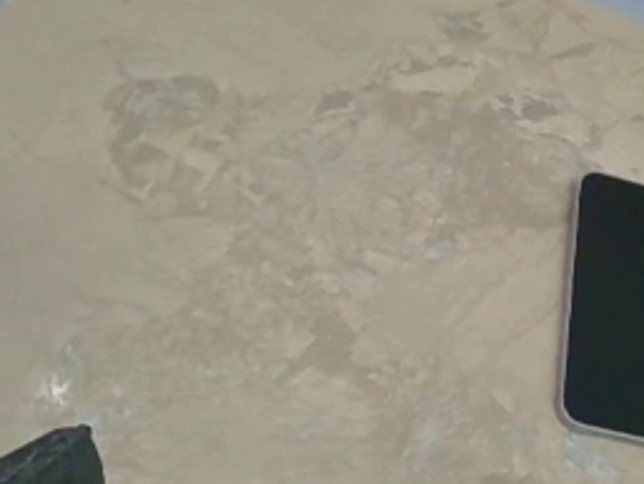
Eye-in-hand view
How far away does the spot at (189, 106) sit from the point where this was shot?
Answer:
55.2 centimeters
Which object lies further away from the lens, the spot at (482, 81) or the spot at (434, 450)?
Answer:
The spot at (482, 81)
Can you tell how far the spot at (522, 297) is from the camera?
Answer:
53.4 centimeters
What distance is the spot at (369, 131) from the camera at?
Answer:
56.5 centimeters
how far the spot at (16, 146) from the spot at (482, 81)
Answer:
24.4 centimeters
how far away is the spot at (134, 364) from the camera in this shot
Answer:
48.2 centimeters
